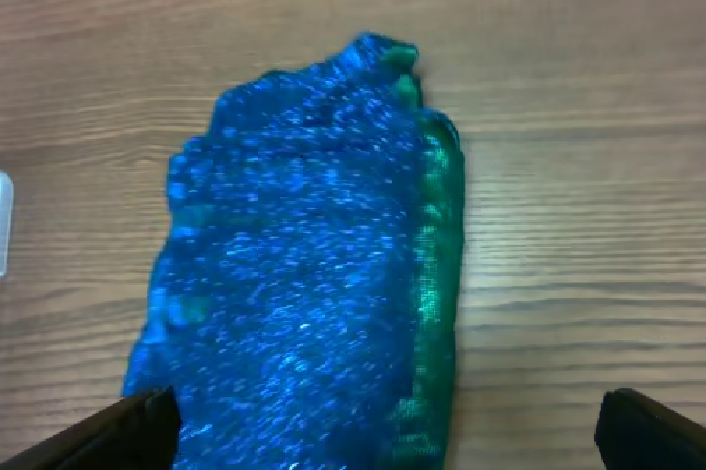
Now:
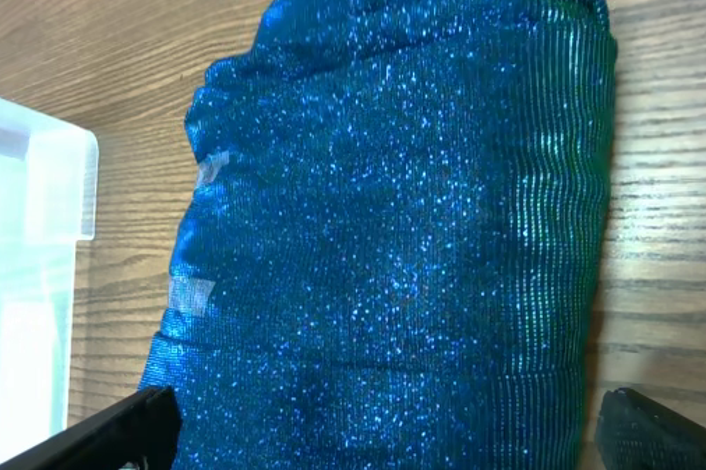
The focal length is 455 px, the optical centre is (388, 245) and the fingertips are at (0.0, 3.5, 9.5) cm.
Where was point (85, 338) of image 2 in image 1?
out of view
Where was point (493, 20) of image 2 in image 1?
[402, 142]
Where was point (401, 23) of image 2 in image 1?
[345, 134]
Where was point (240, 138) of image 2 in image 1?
[222, 195]
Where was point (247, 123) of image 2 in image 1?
[230, 185]
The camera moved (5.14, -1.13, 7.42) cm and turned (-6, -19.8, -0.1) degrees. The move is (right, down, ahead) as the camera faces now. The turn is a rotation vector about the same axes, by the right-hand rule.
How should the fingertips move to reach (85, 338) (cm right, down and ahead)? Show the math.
Match in image 1: out of view, so can't triangulate
Estimated depth ≈ 28.0 cm
Right of the camera ≈ -18.9 cm
Down from the camera ≈ 5.8 cm
Offset = (right, down, depth) - fingertips = (-18.9, 5.8, 28.0) - (0.0, 3.5, 9.5) = (-18.9, 2.3, 18.5) cm
Would the fingertips close on that exact spot? no
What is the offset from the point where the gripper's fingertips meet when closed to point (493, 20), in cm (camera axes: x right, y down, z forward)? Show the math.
Match in image 1: (402, 142)
Lens distortion: small
Corrected for the turn = (402, 142) rotated by (6, 19.8, 0.1) degrees = (571, 80)
Parallax in x = 571 - 493 = 78 px
Pixels from centre = 571 - 388 = 183 px
Depth = (focal length * move right - pixels from centre * move ahead) / parallax = (455 * 5.14 - 183 * 7.42) / 78 = (2338.7 - 1357.86) / 78 = 980.84 / 78 = 12.6 cm
Right of the camera = (x - centre x) * depth / focal length = (493 - 388) * 12.6 / 455 = 2.9 cm
Down from the camera = (y - centre y) * depth / focal length = (20 - 245) * 12.6 / 455 = -6.2 cm
Offset = (right, down, depth) - fingertips = (2.9, -6.2, 12.6) - (0.0, 3.5, 9.5) = (2.9, -9.7, 3.1) cm
Would the fingertips close on that exact spot? no
